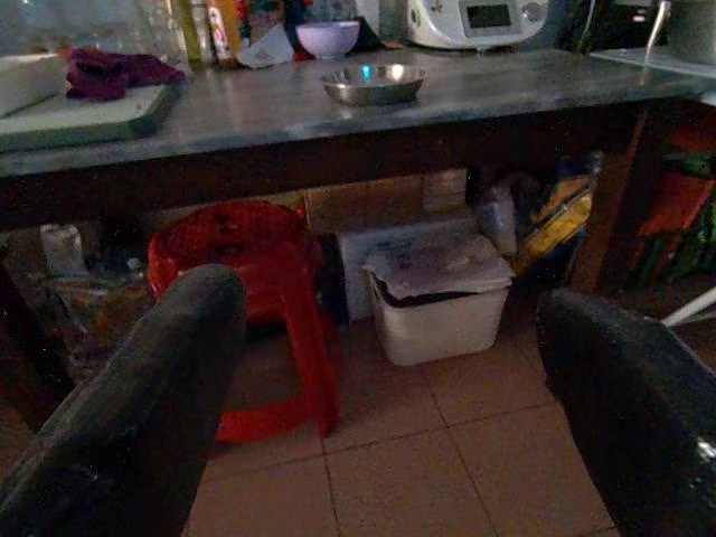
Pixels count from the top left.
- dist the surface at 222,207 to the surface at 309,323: 312 millimetres
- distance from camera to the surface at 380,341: 1238 millimetres
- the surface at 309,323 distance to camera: 873 millimetres
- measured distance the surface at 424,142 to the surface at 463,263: 508 millimetres
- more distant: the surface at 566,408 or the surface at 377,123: The surface at 377,123
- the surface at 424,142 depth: 612 millimetres
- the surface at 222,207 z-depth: 949 millimetres
